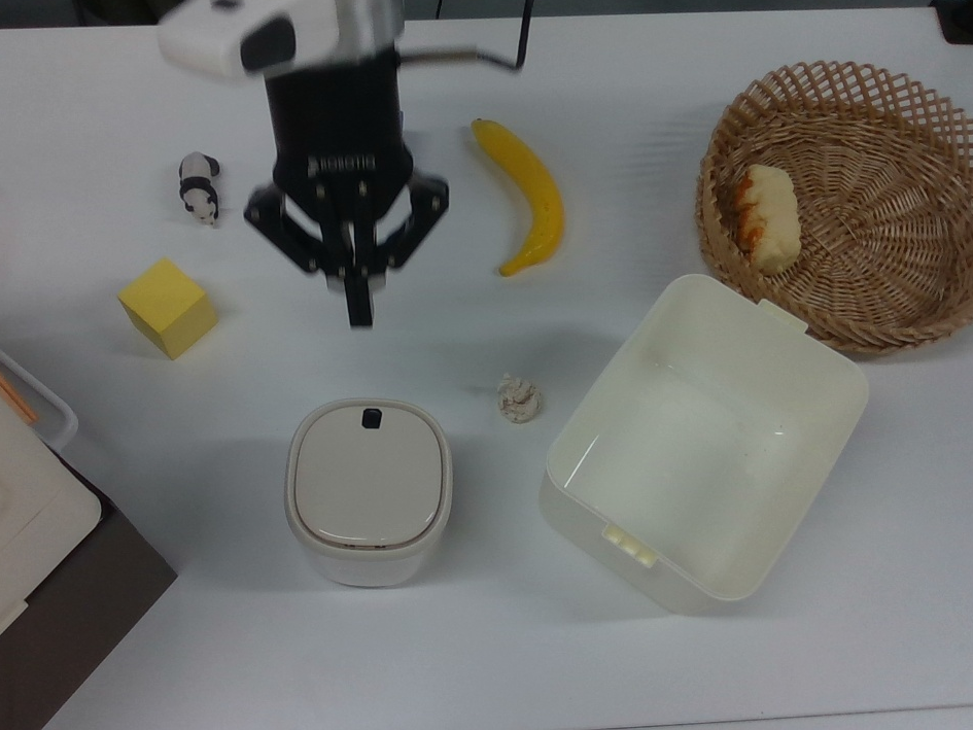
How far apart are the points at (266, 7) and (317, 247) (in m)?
0.17
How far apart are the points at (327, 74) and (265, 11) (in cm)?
5.8
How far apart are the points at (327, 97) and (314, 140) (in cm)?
2.6
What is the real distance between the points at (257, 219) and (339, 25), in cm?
13.9
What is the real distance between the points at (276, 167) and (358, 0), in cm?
11.8
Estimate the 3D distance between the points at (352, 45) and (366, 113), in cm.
4.0
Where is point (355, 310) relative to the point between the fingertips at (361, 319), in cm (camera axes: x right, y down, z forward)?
-0.3, -0.5, -1.4
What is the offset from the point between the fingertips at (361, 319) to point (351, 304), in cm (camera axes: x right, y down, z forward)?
-0.5, -0.9, -1.9
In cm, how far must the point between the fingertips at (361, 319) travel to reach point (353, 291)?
2.9
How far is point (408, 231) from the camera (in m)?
0.56
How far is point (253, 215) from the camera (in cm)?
55.2
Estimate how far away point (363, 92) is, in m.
0.49
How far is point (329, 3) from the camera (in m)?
0.45
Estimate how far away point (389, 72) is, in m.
0.50
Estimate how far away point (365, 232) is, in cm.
55.1
